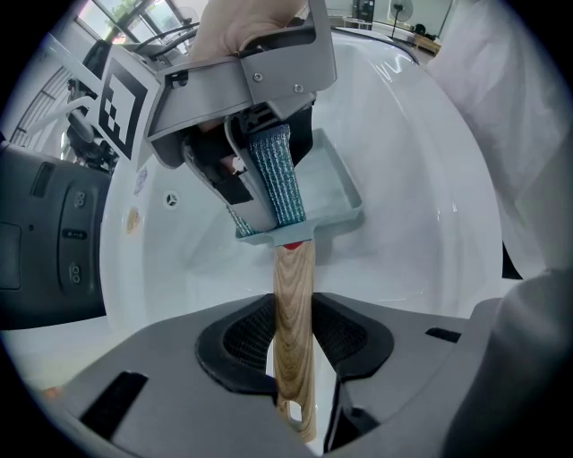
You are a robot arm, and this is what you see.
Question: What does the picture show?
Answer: One gripper holds a light-coloured wooden-look handle attached to a pale teal rectangular item, while another hand-held gripper presses a teal striped scrubbing pad against it over a glossy white basin.

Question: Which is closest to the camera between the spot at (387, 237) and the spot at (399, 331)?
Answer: the spot at (399, 331)

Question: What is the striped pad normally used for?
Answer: Scrubbing things clean

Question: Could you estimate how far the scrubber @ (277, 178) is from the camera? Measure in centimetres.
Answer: 11.2cm

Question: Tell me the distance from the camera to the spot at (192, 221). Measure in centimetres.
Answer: 18.4cm

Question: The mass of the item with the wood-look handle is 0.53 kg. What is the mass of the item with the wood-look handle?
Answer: 0.53 kg

